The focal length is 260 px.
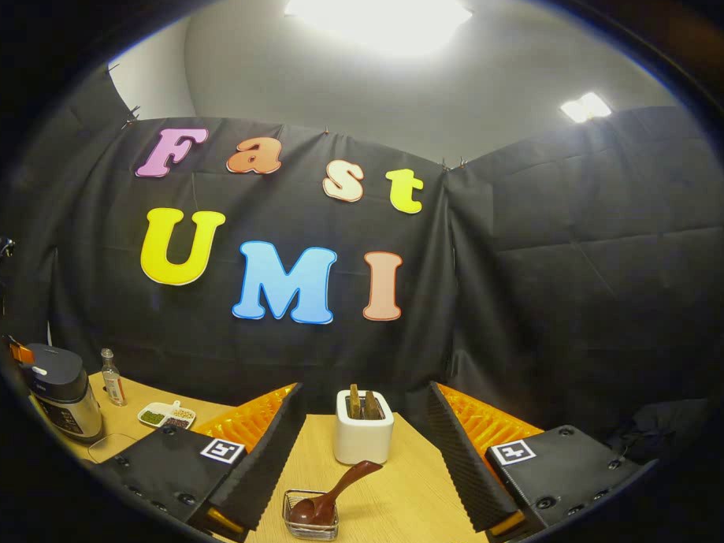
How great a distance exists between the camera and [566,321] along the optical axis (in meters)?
0.62

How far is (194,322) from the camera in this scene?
2.491ft

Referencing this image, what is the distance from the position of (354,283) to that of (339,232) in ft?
0.85

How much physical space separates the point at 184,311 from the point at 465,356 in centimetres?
112.6

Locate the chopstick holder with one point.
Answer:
[310, 518]

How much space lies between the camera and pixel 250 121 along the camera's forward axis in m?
1.03

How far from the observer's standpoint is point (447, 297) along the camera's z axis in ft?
3.66

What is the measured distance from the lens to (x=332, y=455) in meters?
0.47

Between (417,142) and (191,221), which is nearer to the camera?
(191,221)

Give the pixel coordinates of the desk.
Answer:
(399, 496)

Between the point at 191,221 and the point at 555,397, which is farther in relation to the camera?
the point at 191,221

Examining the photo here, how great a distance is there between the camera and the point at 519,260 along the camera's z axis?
86.9 cm

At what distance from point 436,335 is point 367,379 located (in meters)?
0.37

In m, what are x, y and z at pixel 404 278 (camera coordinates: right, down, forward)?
(0.193, 0.036, 1.139)

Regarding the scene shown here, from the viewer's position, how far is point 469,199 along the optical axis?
47.76 inches

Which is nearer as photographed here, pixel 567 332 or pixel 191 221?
pixel 567 332

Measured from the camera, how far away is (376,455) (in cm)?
41.2

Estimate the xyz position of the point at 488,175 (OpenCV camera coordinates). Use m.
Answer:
(0.659, -0.581, 1.124)

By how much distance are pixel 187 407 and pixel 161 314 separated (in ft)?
1.28
